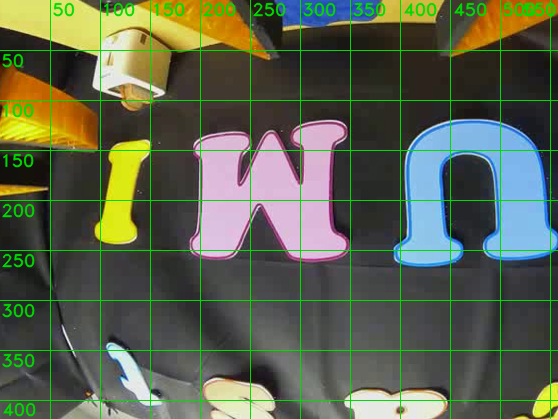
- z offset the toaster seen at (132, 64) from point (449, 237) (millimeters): 117
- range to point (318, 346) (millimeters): 602
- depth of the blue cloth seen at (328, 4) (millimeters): 545
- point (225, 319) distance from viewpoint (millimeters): 673
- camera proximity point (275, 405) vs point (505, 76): point (505, 76)
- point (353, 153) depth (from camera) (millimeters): 583
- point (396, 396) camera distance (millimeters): 547
